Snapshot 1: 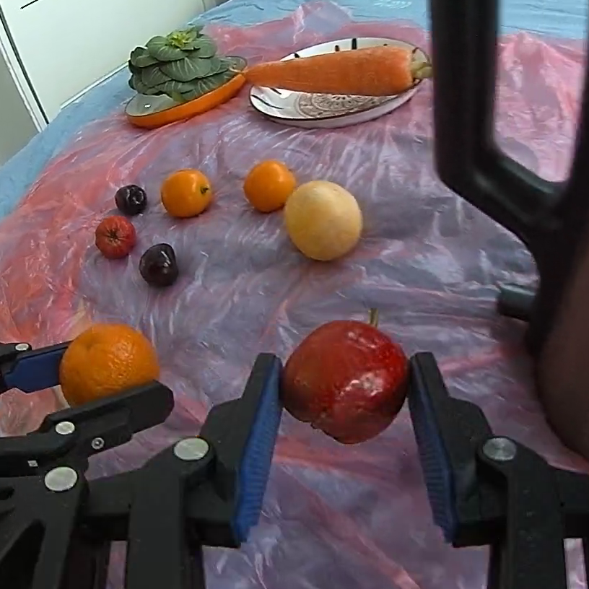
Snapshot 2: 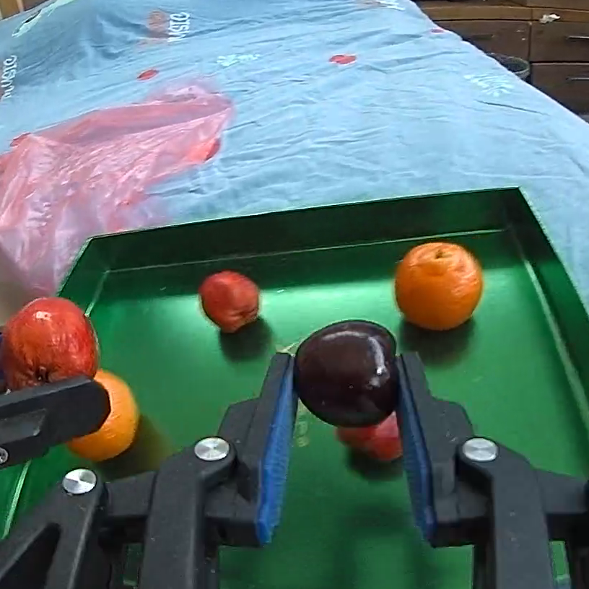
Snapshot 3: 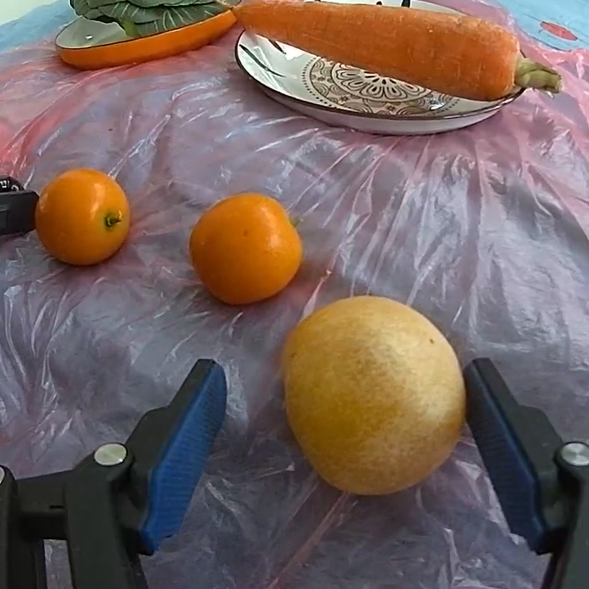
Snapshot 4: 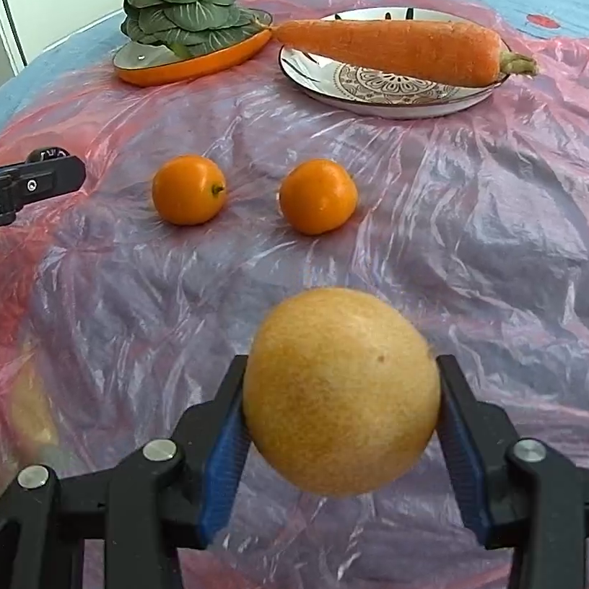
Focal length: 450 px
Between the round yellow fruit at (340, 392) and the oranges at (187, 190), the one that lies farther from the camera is the oranges.
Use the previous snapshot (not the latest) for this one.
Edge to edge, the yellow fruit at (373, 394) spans 4cm.
